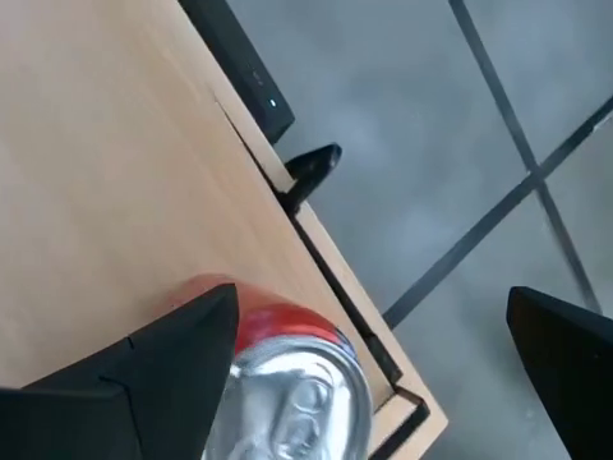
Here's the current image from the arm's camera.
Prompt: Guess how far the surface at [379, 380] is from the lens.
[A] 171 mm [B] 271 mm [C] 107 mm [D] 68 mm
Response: [B] 271 mm

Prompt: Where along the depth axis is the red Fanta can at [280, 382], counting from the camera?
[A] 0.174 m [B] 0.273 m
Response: [A] 0.174 m

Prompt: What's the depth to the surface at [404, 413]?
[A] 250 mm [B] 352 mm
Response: [A] 250 mm

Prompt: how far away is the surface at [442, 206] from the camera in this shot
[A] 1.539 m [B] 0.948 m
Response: [A] 1.539 m

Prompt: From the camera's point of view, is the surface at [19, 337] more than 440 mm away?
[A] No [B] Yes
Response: [A] No

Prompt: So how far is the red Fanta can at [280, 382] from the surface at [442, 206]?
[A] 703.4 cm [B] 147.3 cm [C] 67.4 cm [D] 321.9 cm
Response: [B] 147.3 cm

